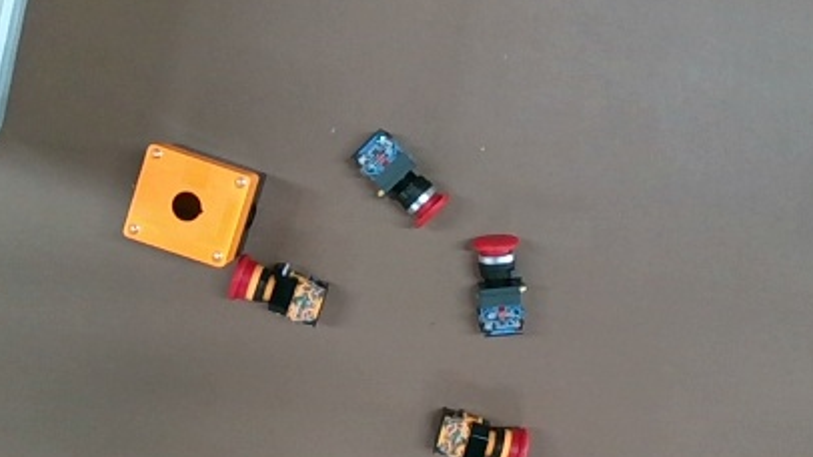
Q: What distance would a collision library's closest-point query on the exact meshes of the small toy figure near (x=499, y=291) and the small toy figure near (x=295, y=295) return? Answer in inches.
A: 5
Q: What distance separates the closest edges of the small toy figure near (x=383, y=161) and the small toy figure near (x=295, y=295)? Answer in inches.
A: 3
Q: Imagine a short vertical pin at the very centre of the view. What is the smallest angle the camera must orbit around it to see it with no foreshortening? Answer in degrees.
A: 83
